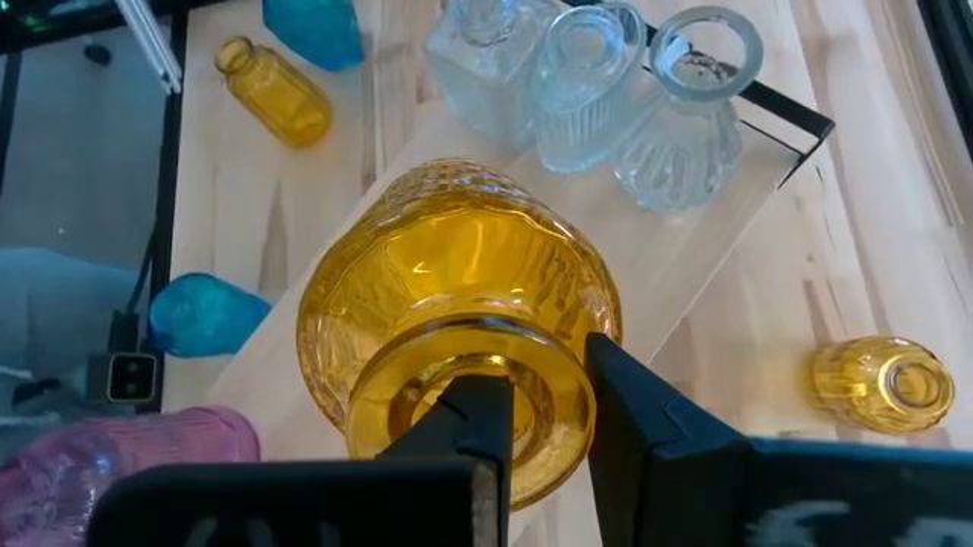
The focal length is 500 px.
direction to move the small amber vase at x=282, y=98 to reach the amber yellow vase at x=461, y=287, left or right: right
Looking at the image, the small amber vase at x=282, y=98 is positioned relative to the amber yellow vase at x=461, y=287 in this vertical direction: up.
Pushing the small amber vase at x=282, y=98 to the amber yellow vase at x=461, y=287 moves it, in depth from the camera, closer
